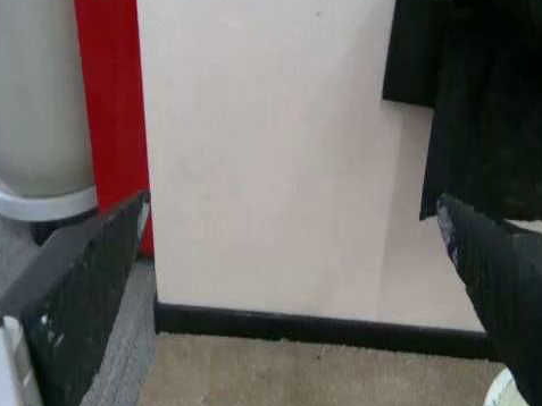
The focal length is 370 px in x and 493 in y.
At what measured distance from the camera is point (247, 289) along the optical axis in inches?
28.78

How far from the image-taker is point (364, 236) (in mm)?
683

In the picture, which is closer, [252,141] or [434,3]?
[434,3]

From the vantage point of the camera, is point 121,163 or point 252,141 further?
point 121,163

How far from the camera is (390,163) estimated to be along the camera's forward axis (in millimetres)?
632

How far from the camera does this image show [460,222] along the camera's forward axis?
0.375 feet

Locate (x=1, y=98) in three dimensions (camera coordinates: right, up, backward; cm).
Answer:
(-57.4, 16.8, -76.4)

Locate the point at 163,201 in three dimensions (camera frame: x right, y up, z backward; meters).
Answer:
(-0.196, 0.002, -0.663)

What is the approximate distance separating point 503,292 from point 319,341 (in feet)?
2.304

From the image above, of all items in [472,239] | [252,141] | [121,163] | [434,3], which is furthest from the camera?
[121,163]

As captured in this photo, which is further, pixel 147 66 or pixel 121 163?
pixel 121 163

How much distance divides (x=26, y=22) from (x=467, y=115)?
810 mm

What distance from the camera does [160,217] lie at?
2.207 ft

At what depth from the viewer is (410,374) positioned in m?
0.741

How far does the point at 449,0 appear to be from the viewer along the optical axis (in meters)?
0.510

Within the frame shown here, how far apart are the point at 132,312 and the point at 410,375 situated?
59.1cm

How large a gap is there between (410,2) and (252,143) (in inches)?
11.17

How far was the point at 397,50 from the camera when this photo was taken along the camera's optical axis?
552 millimetres

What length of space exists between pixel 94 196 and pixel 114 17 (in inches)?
15.94

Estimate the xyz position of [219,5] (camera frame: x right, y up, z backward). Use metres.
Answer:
(-0.077, 0.221, -0.546)

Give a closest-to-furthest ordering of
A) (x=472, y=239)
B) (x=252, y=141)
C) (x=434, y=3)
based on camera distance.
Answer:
(x=472, y=239) → (x=434, y=3) → (x=252, y=141)

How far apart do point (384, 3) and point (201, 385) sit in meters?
0.579

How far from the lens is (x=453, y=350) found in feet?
2.533
